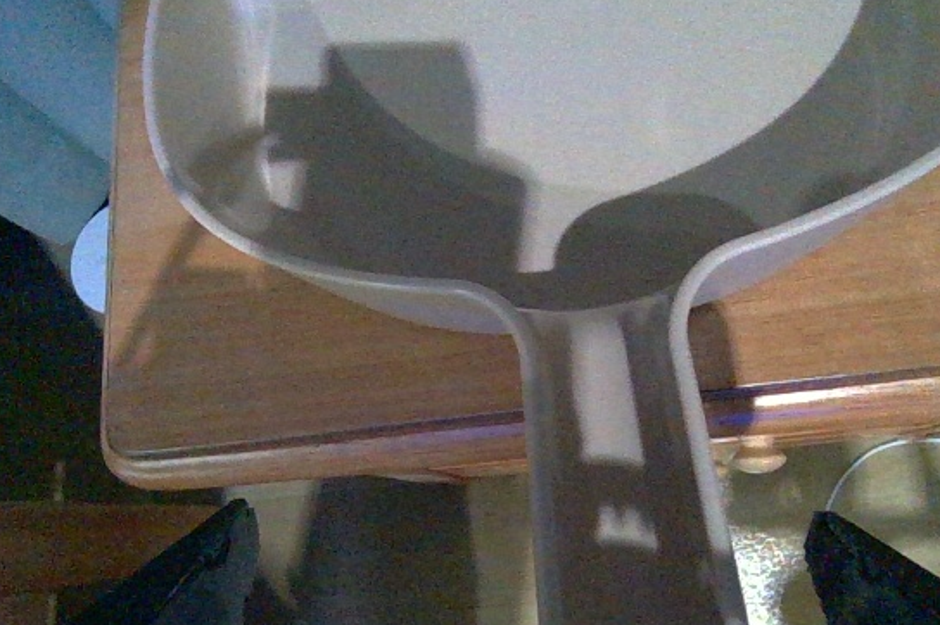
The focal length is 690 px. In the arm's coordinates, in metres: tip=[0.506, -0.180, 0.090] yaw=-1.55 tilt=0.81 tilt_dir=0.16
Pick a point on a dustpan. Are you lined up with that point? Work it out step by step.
Dustpan: at (609, 83)
Going straight down, the gripper lands at: (532, 535)
Offset right in the picture ≈ 0.022 m
Offset up in the picture ≈ 0.136 m
Picture right, in the arm's axes = (cos(yaw), sin(yaw)) = (cos(-1.55), sin(-1.55)) = (0.021, -1.000)
Picture up, in the arm's axes = (-sin(yaw), cos(yaw)) = (1.000, 0.021)
Move = offset right * picture right + offset up * picture up = 0.022 * (0.021, -1.000) + 0.136 * (1.000, 0.021) = (0.136, -0.019) m
Target = tip + move = (0.506, -0.180) + (0.136, -0.019) = (0.642, -0.199) m
Distance to move = sqrt(0.136^2 + (-0.019)^2) = 0.137 m
Lined up (within 0.02 m)? 0.137 >= 0.02, so no
